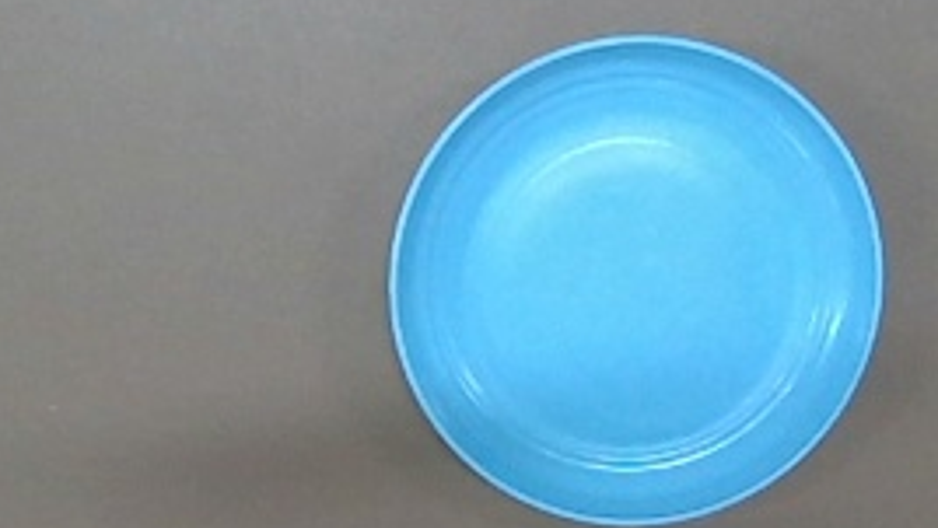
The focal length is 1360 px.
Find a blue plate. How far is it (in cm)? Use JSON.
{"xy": [638, 281], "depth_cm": 55.9}
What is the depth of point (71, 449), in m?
0.574
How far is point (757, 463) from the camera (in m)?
0.561
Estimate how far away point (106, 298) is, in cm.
56.3
